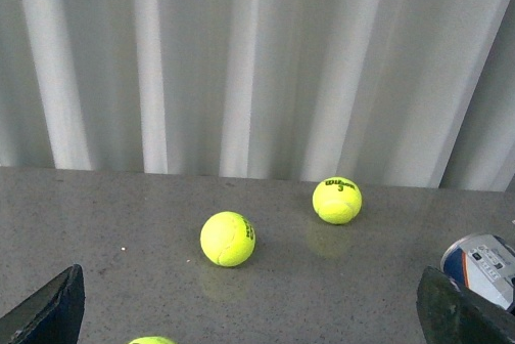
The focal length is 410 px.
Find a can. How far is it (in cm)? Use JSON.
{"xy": [479, 260], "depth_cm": 38.6}
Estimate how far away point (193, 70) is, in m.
0.628
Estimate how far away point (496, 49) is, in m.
0.597
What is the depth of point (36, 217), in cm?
57.8
